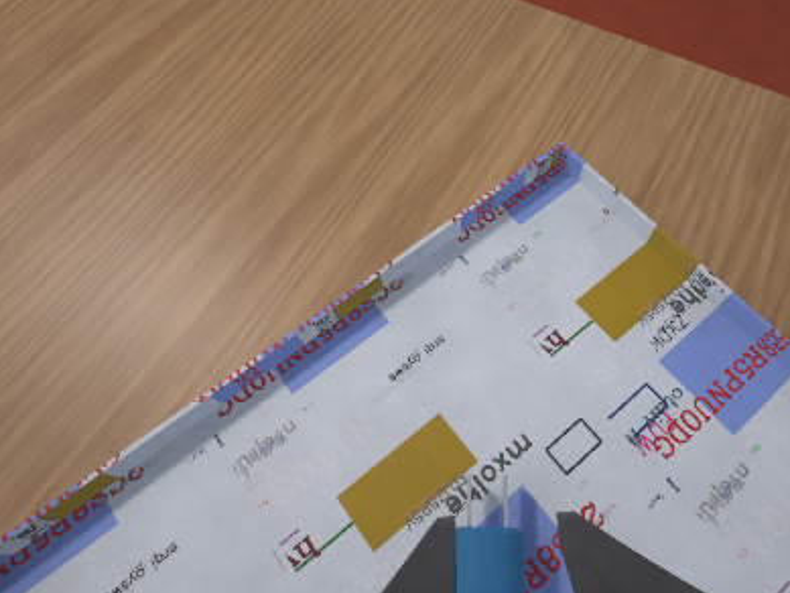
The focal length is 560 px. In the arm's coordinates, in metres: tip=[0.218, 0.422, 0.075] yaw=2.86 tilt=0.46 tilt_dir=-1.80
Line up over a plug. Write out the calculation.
Plug: pixel (490, 561)
Spot straight below the gripper: (498, 533)
Gap right in the image ~ -0.004 m
Gap up in the image ~ -0.008 m
Image right, in the arm's axes = (cos(yaw), sin(yaw)) = (cos(2.86), sin(2.86)) = (-0.961, 0.278)
Image up, in the arm's axes = (-sin(yaw), cos(yaw)) = (-0.278, -0.961)
Move = gap right * image right + gap up * image up = -0.004 * (-0.961, 0.278) + (-0.008) * (-0.278, -0.961) = (0.006, 0.007) m
New position = tip + move = (0.218, 0.422) + (0.006, 0.007) = (0.224, 0.429) m
Distance to move = sqrt(0.006**2 + 0.007**2) = 0.009 m
Lined up to begin with (within 0.02 m)? 0.009 < 0.02, so yes
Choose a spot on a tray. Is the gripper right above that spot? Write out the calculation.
Tray: pixel (435, 392)
Spot straight below the gripper: (498, 533)
Gap right in the image ~ -0.022 m
Gap up in the image ~ 0.053 m
Image right, in the arm's axes = (cos(yaw), sin(yaw)) = (cos(2.86), sin(2.86)) = (-0.961, 0.278)
Image up, in the arm's axes = (-sin(yaw), cos(yaw)) = (-0.278, -0.961)
Move = gap right * image right + gap up * image up = -0.022 * (-0.961, 0.278) + 0.053 * (-0.278, -0.961) = (0.006, -0.057) m
New position = tip + move = (0.218, 0.422) + (0.006, -0.057) = (0.224, 0.365) m
Distance to move = sqrt(0.006**2 + (-0.057)**2) = 0.057 m
Lined up (within 0.02 m)? 0.057 >= 0.02, so no
